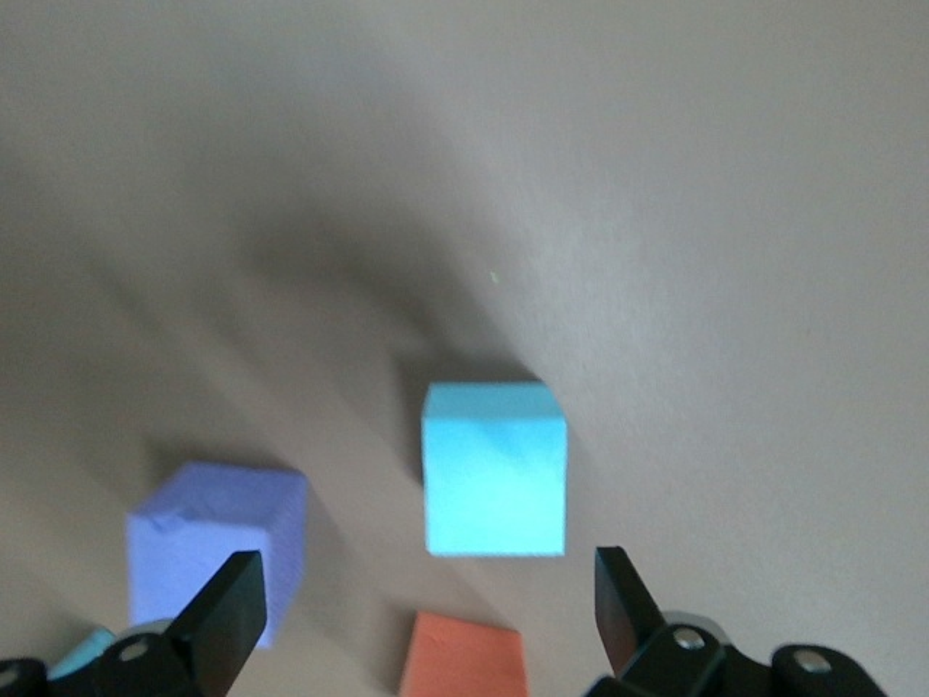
[request] Give the horizontal offset in the image from the fingertips to the purple block near (214, 511).
[reply] Left by 10.3 cm.
[request] Is 30 cm more than the distance from the fingertips to the red block near (456, 659)?
[reply] Yes.
[request] Say the move that gets the fingers lined up with the light blue block near (495, 436).
[reply] Right by 2.3 cm, then up by 1.7 cm.
[request] how far do the fingers have to go forward to get to the purple block near (214, 511)
[reply] 8.7 cm.
[request] the depth at the light blue block near (495, 436)?
[reply] 22.8 cm.
